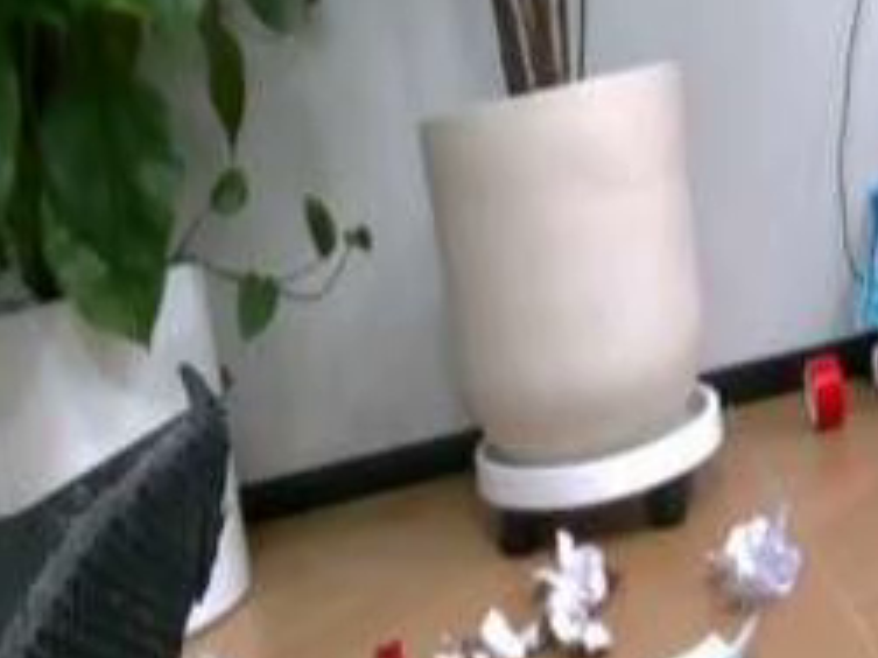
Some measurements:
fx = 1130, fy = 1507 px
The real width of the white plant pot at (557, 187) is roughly 0.36 metres.
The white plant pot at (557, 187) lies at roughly 1.54 metres from the camera.
